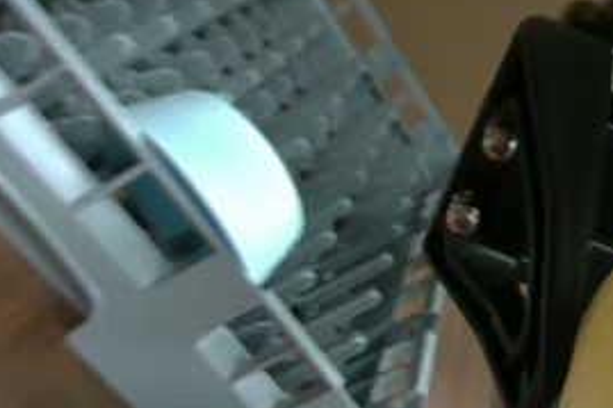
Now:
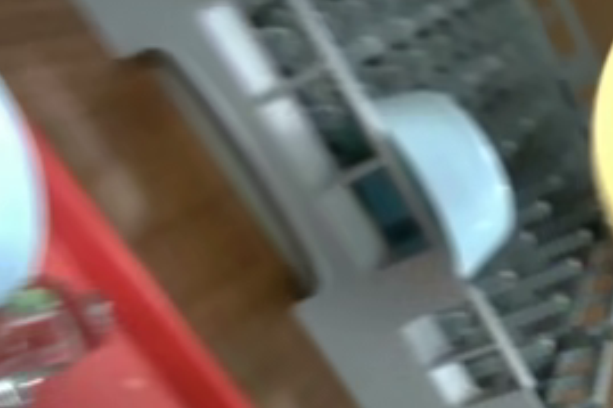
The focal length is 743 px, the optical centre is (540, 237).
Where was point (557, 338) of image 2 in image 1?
[374, 336]
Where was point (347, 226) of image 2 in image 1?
[116, 242]
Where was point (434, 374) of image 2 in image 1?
[237, 388]
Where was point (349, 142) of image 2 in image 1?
[112, 152]
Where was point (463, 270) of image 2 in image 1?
[253, 274]
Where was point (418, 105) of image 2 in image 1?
[182, 106]
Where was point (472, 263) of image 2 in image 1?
[264, 266]
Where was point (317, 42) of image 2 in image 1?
[51, 43]
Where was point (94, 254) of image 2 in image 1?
out of view
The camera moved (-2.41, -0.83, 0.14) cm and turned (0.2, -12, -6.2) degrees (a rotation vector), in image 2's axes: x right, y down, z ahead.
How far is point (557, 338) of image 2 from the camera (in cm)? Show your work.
Same point in image 1: (374, 336)
Lens distortion: small
With the camera's turn undone = (374, 336) rotated by (-0.2, 12, 6.2) degrees = (522, 326)
Parallax in x = 522 - 557 = -35 px
Pixels from centre = 522 - 540 = -18 px
Depth = (focal length * move right - pixels from centre * move ahead) / parallax = (743 * (-2.41) - (-18) * 0.14) / (-35) = (-1790.63 - (-2.52)) / (-35) = -1788.11 / (-35) = 51.1 cm
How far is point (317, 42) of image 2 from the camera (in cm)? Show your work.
Same point in image 1: (51, 43)
Lens distortion: too large to triangulate
Depth by eye: about 34.0 cm
